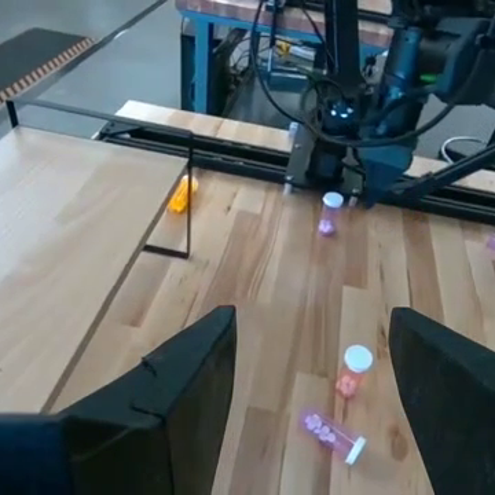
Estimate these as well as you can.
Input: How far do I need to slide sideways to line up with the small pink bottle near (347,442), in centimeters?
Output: Maybe 5.4 cm to the right.
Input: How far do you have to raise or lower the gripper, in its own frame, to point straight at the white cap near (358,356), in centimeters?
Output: Go 18.9 cm down.
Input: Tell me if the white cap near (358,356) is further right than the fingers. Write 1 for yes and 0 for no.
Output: 1
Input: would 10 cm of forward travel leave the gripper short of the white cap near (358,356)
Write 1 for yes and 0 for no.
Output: 1
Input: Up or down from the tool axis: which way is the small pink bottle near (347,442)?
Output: The gripper should go down.
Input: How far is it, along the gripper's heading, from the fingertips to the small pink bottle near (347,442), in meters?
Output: The small pink bottle near (347,442): 0.245 m.
